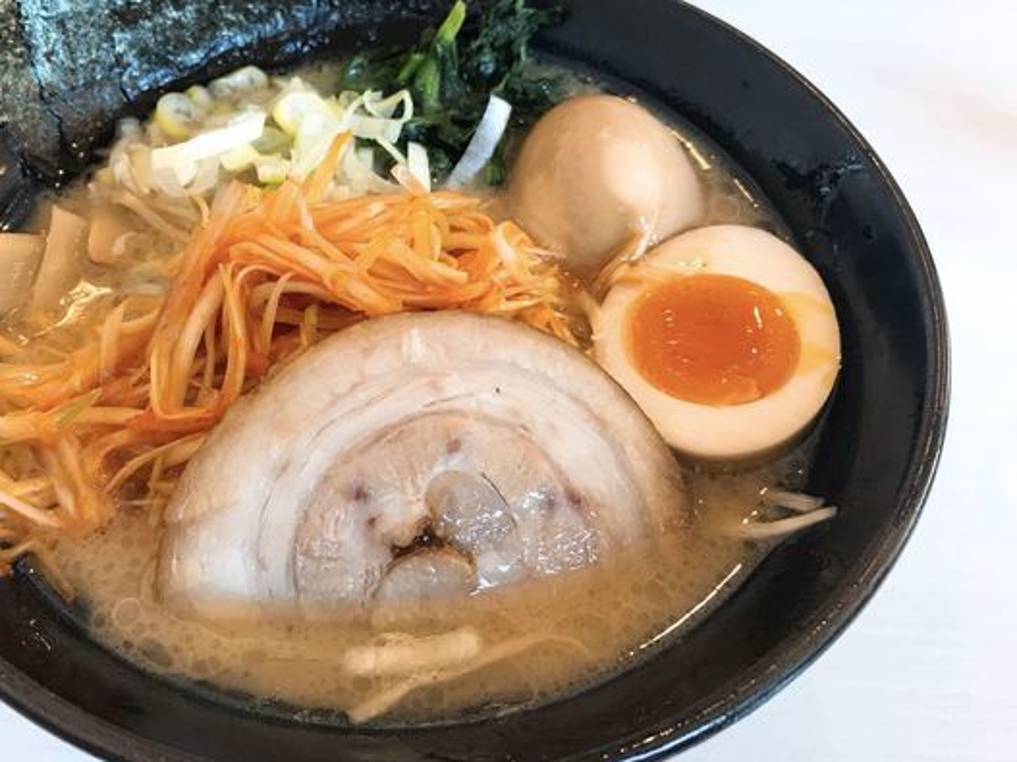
The chashu pork slice has a depth from the camera of 253 millimetres.
The estimated distance from the spot at column 435, row 606 to the chashu pork slice at column 415, row 471 is 23 millimetres.
Taking depth into account, the spot at column 541, row 465 and the halved soft-boiled egg at column 722, row 342 are 52 millimetres apart.
From the camera's viewpoint, the closer of the spot at column 514, row 193 and the spot at column 402, row 296 is the spot at column 402, row 296.
